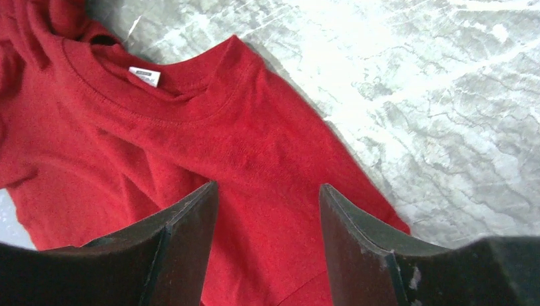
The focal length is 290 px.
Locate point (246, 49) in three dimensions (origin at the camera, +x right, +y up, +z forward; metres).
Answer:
(-0.016, 0.070, 0.195)

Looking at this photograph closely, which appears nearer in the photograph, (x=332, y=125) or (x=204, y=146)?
(x=332, y=125)

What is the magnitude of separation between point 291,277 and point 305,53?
0.160 m

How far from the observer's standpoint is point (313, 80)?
190 mm

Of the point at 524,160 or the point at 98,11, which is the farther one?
the point at 98,11

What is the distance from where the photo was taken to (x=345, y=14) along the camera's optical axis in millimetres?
175

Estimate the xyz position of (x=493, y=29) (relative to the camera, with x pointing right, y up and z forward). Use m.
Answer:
(0.114, 0.063, 0.142)

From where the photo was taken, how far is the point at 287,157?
196mm

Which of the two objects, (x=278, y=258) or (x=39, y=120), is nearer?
(x=278, y=258)

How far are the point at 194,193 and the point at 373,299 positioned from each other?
0.280 ft

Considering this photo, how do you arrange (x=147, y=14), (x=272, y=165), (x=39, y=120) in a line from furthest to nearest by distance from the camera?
(x=39, y=120), (x=147, y=14), (x=272, y=165)

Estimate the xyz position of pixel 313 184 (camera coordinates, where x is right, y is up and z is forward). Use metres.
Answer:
(0.029, -0.021, 0.192)

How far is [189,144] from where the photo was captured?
223 mm

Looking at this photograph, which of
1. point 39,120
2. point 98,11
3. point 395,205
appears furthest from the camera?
point 39,120

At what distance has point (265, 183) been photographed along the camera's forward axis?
0.664ft

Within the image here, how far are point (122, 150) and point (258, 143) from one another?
0.127m

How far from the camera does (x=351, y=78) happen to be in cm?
17.9

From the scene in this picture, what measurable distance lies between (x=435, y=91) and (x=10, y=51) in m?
0.430

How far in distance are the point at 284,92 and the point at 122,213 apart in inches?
8.73

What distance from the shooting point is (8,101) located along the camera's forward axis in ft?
1.195

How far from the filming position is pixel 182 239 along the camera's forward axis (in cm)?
9.4

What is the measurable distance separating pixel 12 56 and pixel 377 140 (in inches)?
15.92

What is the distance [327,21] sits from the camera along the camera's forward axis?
180 millimetres
